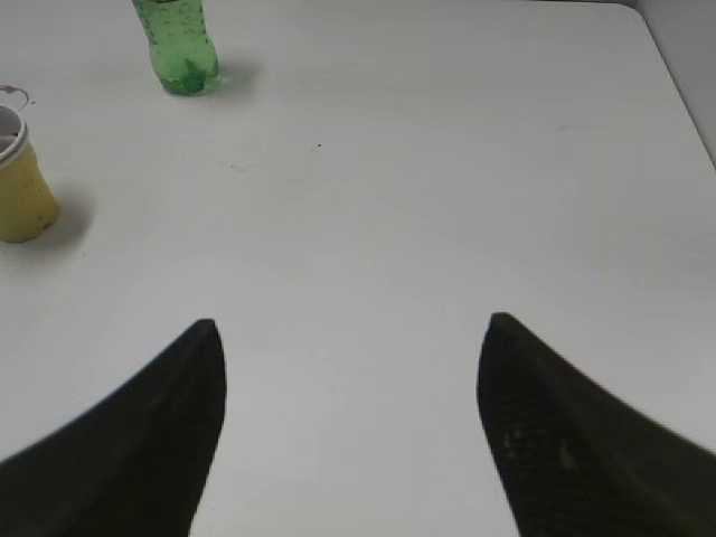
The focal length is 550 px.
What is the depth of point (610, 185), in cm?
44.8
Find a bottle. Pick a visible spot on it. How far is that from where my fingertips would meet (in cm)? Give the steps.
Where the fingertips would meet: at (355, 363), depth ≈ 12.1 cm
Bottle: at (185, 62), depth ≈ 49.3 cm
Forward = object depth − fingertip depth = 49.3 − 12.1 = 37.2 cm
Right of the fingertips ≈ -15.5 cm
Down from the fingertips ≈ -19.2 cm
Total distance = √(forward² + right² + down²) = √(37.2² + (-15.5)² + (-19.2)²) = 44.6 cm
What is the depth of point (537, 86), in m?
0.527
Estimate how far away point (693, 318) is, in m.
0.374
